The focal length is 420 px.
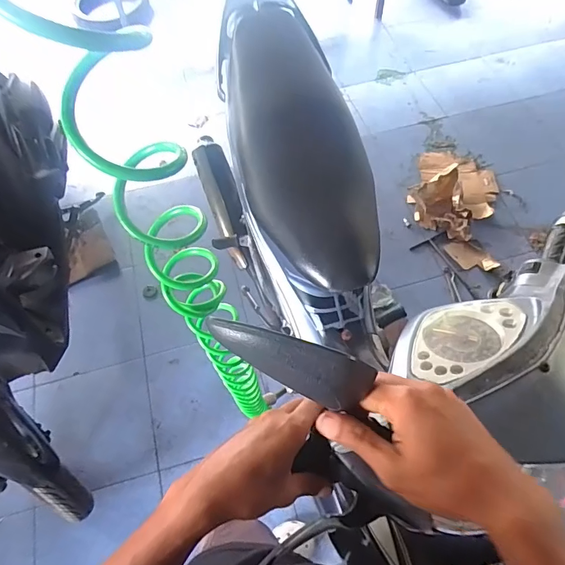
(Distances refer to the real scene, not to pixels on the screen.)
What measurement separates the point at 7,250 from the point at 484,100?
2.329 meters

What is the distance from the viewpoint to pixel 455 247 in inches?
70.58

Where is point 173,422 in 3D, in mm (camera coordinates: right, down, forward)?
(-405, 517, 1542)

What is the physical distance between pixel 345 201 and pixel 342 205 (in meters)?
0.013

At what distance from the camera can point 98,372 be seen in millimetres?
1656

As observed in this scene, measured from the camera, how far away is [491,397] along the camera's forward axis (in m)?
0.389

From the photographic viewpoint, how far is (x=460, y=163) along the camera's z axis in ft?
6.523

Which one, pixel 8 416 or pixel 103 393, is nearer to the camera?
pixel 8 416

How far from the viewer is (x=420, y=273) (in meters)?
1.725

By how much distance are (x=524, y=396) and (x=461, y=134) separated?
2.013m

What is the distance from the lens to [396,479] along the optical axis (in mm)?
295

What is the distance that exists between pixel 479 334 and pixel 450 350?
0.138 feet

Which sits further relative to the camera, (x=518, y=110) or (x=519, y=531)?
(x=518, y=110)

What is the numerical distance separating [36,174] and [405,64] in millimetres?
2014

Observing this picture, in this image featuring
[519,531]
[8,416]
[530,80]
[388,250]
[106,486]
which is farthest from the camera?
[530,80]

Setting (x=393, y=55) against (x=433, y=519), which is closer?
(x=433, y=519)

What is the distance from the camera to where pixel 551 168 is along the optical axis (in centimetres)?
206.6

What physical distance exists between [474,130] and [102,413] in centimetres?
214.6

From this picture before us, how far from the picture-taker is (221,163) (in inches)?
56.73

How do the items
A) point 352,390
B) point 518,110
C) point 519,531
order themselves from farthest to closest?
point 518,110, point 352,390, point 519,531

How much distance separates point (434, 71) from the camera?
233.1 cm

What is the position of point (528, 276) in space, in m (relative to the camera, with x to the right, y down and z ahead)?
(0.333, -0.008, 0.564)

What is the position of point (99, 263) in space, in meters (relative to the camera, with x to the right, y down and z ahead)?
(-0.843, -0.086, 1.912)
